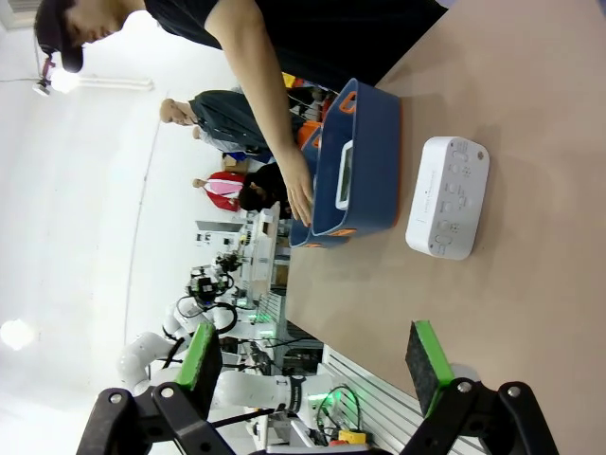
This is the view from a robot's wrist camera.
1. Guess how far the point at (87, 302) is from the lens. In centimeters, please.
Roughly 393.9 cm
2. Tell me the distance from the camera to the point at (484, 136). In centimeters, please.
Roughly 36.7 cm
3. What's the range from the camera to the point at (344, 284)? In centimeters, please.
Roughly 75.0 cm
